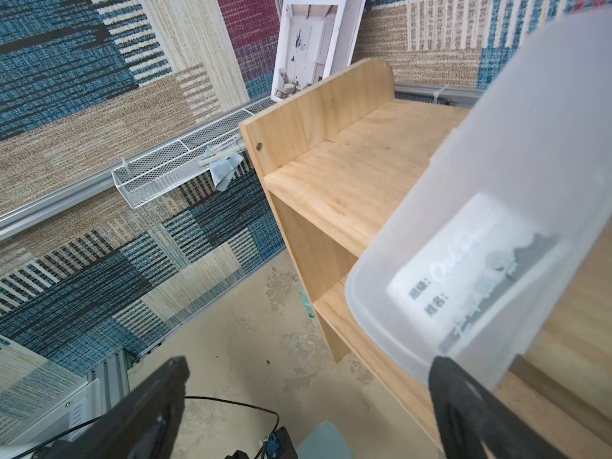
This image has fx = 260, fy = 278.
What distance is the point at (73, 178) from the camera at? 502 millimetres.
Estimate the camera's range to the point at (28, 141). 446 millimetres.
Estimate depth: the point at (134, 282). 655 millimetres.
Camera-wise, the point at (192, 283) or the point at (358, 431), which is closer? The point at (358, 431).
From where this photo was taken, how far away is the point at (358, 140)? 269 millimetres.
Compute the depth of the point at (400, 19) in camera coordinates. 421 millimetres.
